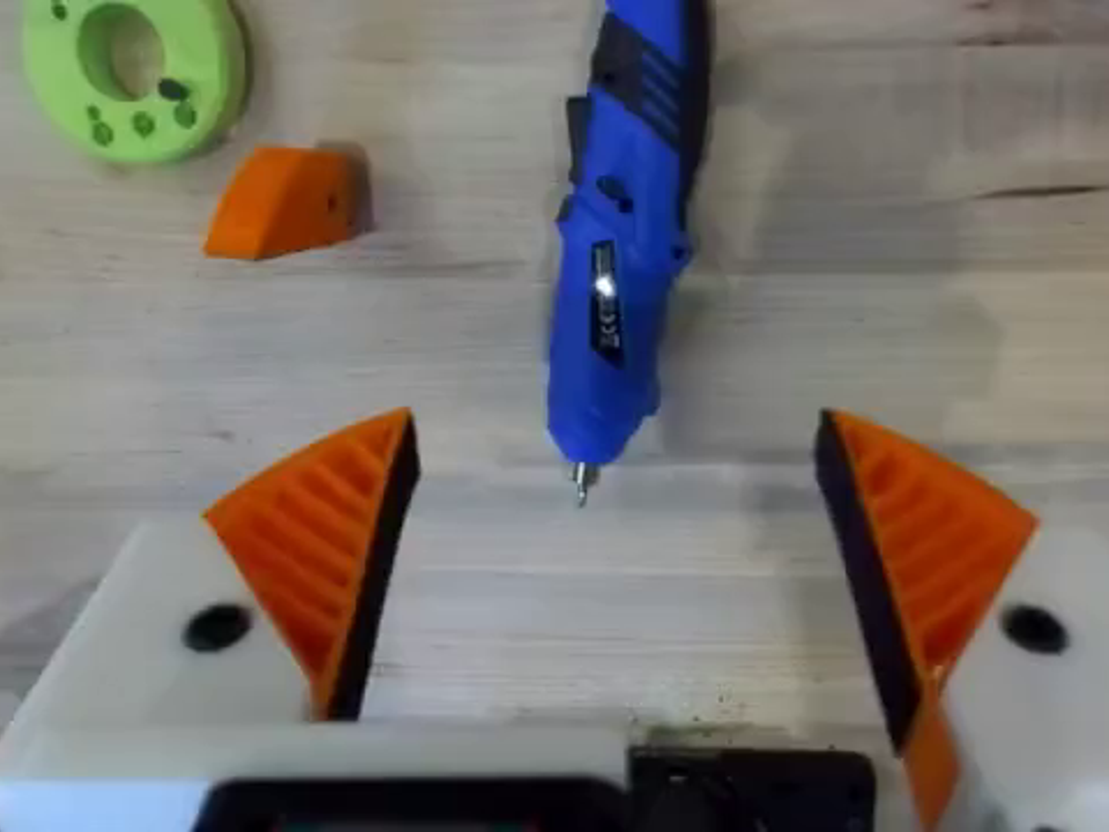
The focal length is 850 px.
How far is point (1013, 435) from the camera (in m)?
0.384
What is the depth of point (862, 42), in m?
0.344
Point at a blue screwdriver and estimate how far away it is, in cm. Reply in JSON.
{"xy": [638, 119], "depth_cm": 32.2}
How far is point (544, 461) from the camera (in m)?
0.402
